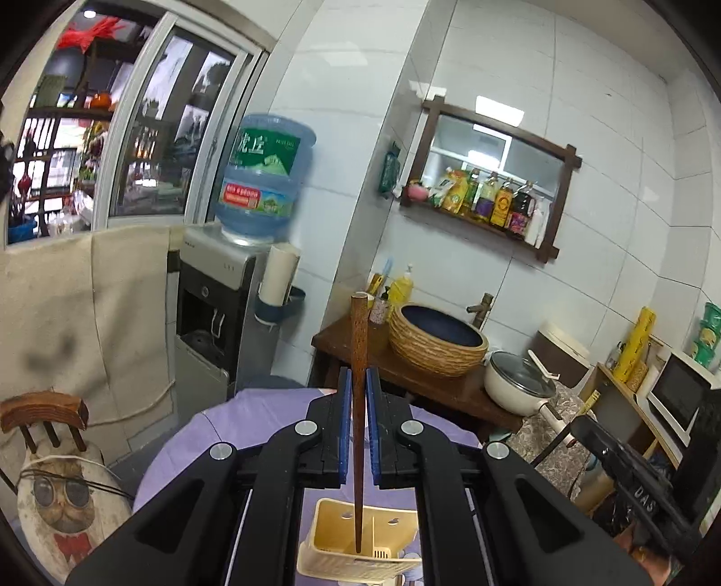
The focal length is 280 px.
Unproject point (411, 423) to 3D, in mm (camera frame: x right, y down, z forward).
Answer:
(16, 38, 80)

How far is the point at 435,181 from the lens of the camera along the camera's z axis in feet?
3.678

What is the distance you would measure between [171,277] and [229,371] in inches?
15.56

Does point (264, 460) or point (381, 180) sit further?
point (381, 180)

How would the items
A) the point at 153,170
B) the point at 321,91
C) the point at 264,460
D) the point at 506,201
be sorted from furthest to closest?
the point at 506,201 → the point at 321,91 → the point at 153,170 → the point at 264,460

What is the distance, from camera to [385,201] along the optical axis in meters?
1.099

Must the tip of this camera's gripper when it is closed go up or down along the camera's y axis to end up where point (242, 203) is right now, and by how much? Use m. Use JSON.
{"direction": "up", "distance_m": 0.328}

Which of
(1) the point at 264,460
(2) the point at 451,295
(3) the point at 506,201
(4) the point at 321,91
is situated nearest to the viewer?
(1) the point at 264,460

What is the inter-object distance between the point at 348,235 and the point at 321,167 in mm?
260

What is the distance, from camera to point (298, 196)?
91.3cm

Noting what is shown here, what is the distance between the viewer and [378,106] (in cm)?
74.9

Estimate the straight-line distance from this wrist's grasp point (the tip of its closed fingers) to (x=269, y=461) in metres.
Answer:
0.072

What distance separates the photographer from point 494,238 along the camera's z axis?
108.6 cm

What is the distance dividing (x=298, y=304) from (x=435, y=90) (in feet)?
3.851

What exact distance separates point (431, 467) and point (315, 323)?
959 mm

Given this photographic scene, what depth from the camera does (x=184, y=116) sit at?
0.641m

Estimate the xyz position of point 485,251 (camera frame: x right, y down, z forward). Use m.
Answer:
(0.550, -0.226, 1.111)

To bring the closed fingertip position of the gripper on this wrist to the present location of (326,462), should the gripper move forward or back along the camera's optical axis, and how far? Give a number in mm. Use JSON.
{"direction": "back", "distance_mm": 63}

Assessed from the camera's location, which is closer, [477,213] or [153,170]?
[153,170]

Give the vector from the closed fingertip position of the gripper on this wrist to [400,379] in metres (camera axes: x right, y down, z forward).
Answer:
(0.129, 0.208, 0.722)

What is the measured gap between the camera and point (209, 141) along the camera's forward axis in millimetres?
742

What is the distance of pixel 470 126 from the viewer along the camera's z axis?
3.265 ft

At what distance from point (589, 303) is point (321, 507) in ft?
4.467

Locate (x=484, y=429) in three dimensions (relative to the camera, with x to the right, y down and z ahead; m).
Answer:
(0.433, 0.441, 0.825)

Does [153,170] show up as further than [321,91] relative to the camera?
No

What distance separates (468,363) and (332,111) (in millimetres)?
993

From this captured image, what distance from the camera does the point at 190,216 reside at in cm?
82.1
